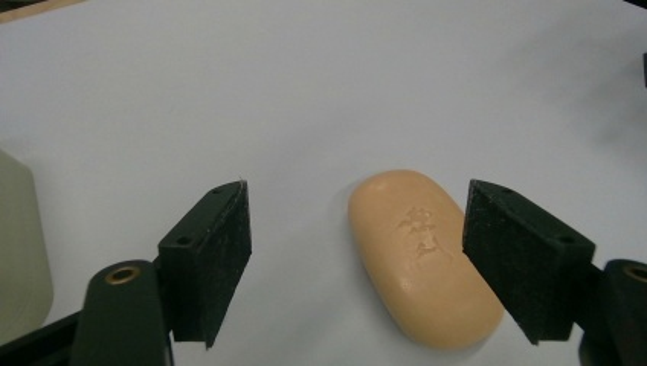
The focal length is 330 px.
- Tell me how far it is between pixel x=438, y=316 and the pale green soap dish seen at x=19, y=252. Round it.
- Best guess: 20 cm.
- Is distance camera to the pale green soap dish seen at x=19, y=252 smaller than 30 cm? Yes or no?
- yes
- Report the depth value at the peach soap bar seen at x=420, y=264. Round it.
- The depth is 15 cm.
- For this photo, is pixel x=128, y=105 or pixel x=51, y=217 closer to the camera?
- The nearer one is pixel x=51, y=217.
- please estimate depth for pixel x=438, y=316
Round it.
- It's 14 cm away.
